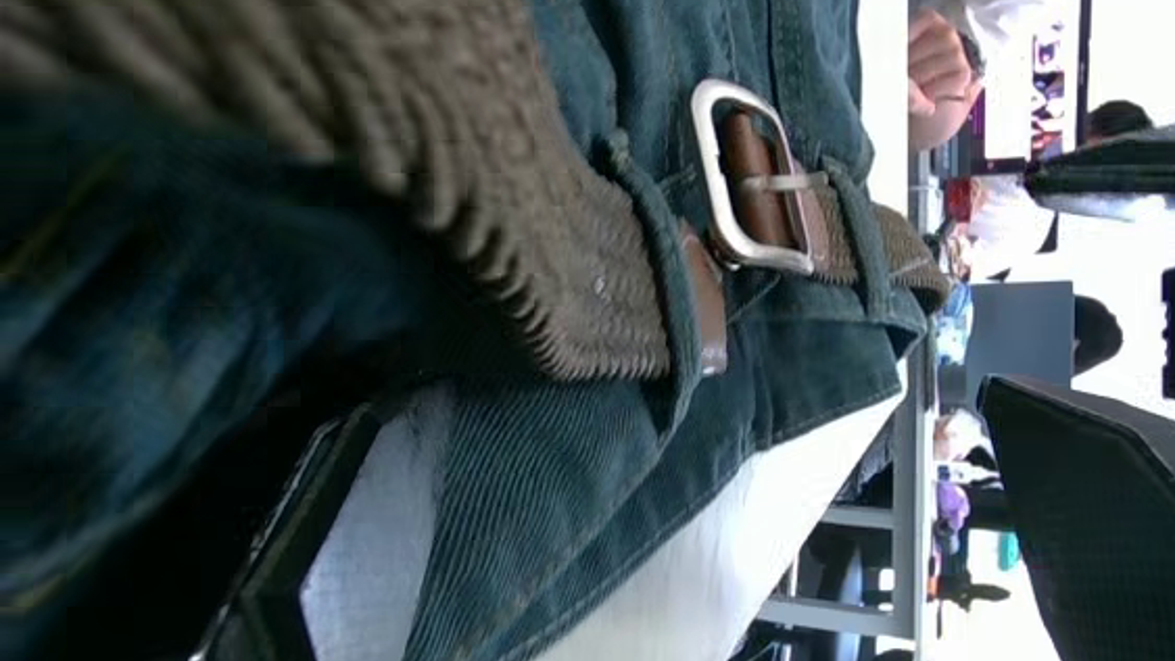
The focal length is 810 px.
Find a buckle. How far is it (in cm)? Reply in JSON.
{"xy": [735, 247], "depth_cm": 15.3}
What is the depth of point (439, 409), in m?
0.086
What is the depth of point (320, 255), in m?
0.064
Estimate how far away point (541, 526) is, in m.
0.110
